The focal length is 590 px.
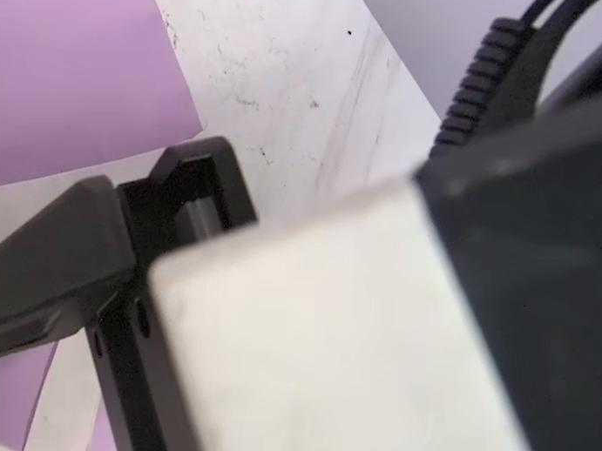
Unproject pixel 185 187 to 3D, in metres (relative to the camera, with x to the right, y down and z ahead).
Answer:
(-0.026, -0.008, 0.132)

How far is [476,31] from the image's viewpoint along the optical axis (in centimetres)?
72.9

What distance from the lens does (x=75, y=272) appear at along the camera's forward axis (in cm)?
10.7

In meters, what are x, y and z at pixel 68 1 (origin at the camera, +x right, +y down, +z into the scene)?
(-0.126, -0.118, 0.312)

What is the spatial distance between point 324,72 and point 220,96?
0.146 m

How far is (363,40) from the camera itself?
0.649m

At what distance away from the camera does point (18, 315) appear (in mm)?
105

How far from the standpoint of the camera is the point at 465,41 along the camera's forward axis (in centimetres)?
73.5

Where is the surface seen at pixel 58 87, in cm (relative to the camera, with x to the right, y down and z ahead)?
(-12.5, -7.0, 29.6)

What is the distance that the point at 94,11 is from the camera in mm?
322

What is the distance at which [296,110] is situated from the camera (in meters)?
0.510

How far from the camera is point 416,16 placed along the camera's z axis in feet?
2.451

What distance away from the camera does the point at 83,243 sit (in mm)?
109
